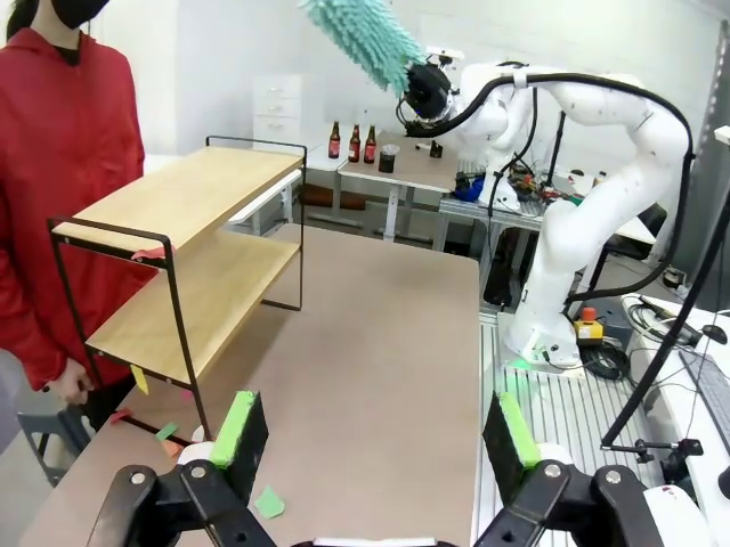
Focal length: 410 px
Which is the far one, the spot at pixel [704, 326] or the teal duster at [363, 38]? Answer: The spot at pixel [704, 326].
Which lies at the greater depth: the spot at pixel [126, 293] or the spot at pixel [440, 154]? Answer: the spot at pixel [440, 154]
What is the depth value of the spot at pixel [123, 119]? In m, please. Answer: Around 0.659 m.
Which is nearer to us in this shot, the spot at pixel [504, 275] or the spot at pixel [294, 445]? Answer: The spot at pixel [294, 445].
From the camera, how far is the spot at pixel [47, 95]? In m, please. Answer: It's 0.470 m away.
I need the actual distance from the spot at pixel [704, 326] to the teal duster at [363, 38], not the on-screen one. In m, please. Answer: About 1.285 m.
